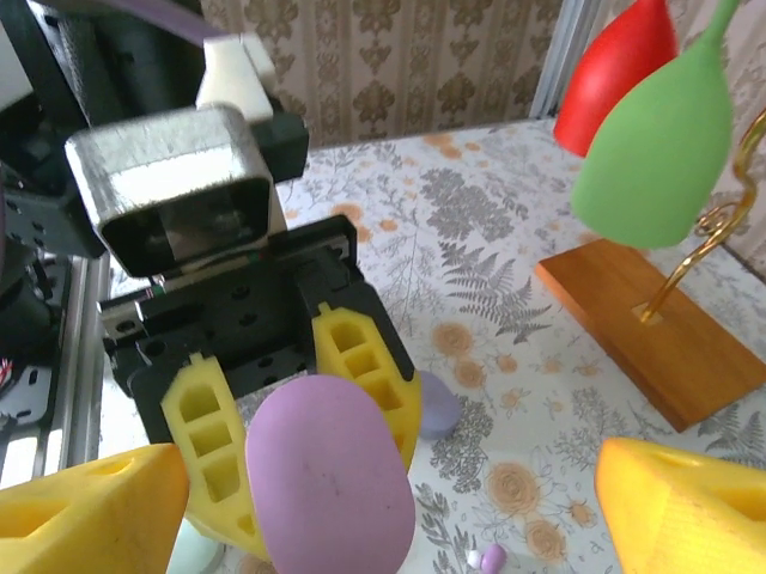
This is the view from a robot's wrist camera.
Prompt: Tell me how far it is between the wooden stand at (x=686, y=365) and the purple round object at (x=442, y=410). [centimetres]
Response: 24.4cm

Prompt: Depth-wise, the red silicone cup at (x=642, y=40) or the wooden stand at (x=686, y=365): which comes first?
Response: the red silicone cup

